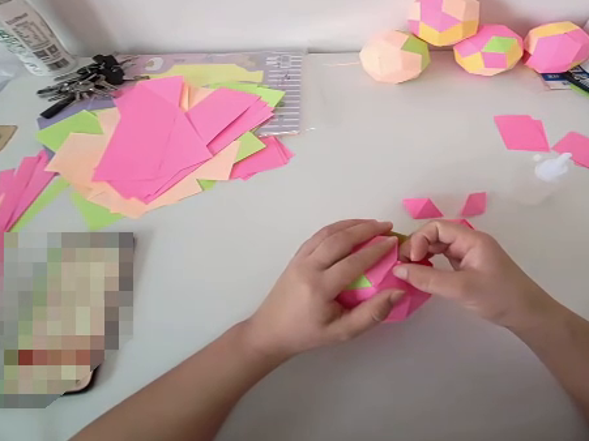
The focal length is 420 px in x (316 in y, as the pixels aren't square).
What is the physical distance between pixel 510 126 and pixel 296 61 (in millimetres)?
331

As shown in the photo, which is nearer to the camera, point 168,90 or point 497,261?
point 497,261

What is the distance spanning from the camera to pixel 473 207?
437 mm

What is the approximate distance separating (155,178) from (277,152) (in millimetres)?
138

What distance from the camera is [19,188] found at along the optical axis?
52.3 cm

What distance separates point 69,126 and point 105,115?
0.04 m

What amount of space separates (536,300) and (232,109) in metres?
0.43

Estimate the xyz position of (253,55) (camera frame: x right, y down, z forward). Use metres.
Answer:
(-0.068, -0.326, 0.592)

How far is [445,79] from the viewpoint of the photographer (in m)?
0.53

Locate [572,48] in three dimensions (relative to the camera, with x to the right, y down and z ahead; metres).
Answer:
(0.368, -0.291, 0.451)

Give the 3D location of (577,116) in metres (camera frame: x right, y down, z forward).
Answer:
(0.373, -0.171, 0.479)

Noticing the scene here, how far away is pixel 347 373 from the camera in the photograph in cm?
37.8

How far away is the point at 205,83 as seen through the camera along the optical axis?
56.2 cm

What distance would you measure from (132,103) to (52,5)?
214 millimetres

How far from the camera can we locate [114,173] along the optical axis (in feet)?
1.68

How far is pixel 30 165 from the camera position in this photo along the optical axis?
1.755 feet

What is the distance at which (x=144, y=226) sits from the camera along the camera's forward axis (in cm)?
48.0

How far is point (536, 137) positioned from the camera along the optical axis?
0.47m

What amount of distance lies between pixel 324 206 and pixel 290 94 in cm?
22.7
